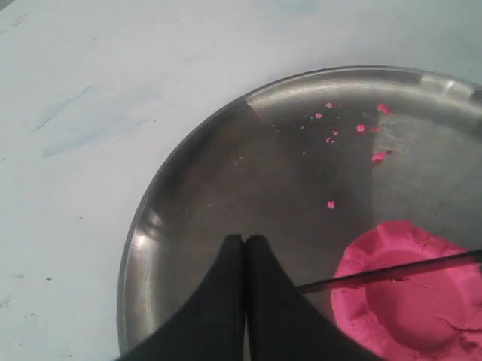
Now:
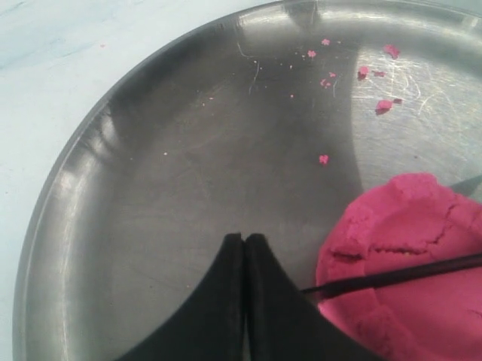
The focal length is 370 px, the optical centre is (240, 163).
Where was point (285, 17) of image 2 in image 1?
[292, 92]
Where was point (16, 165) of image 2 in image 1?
[100, 219]
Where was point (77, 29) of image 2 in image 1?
[134, 107]
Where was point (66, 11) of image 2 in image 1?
[125, 93]
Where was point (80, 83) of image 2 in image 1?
[140, 152]
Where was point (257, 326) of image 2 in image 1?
on the gripper
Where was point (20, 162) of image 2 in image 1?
[102, 217]
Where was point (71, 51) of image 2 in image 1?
[131, 126]
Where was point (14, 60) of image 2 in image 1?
[90, 136]
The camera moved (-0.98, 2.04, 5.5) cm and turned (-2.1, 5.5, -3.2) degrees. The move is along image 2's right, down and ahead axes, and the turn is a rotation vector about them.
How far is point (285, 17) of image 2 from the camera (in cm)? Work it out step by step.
In image 1: (292, 92)
Lens distortion: small
With the camera's turn undone = (292, 92) rotated by (2.1, -5.5, 3.2) degrees = (261, 81)
Disparity in y = 81 − 17 = 64 px
Pixels from centre = 81 − 163 = -82 px
Depth = (focal length × move down − pixels from centre × move ahead) ÷ disparity = (370 × 2.04 − (-82) × 5.5) ÷ 64 = (754.8 − (-451)) ÷ 64 = 1205.8 ÷ 64 = 18.8 cm
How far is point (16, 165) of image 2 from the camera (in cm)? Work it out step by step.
In image 1: (100, 219)
Lens distortion: small
With the camera's turn undone = (100, 219) rotated by (2.1, -5.5, 3.2) degrees = (56, 198)
Disparity in x = 56 − 16 = 40 px
Pixels from centre = 56 − 240 = -184 px
Depth = (focal length × move right − pixels from centre × move ahead) ÷ disparity = (370 × (-0.98) − (-184) × 5.5) ÷ 40 = (-362.6 − (-1012)) ÷ 40 = 649.4 ÷ 40 = 16.2 cm
